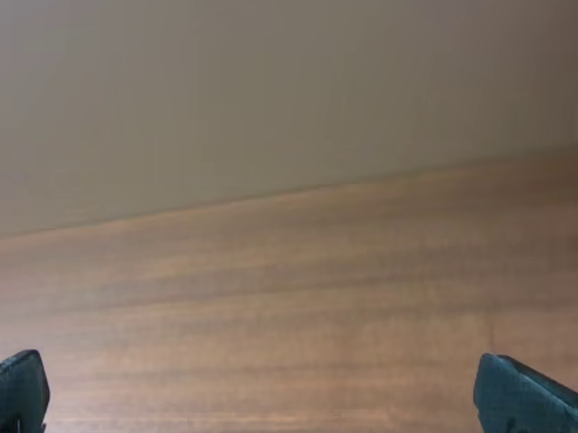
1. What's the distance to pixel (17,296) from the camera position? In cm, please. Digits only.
54.1
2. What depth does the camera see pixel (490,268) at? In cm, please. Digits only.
40.3
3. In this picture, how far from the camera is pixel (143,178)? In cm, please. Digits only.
65.0
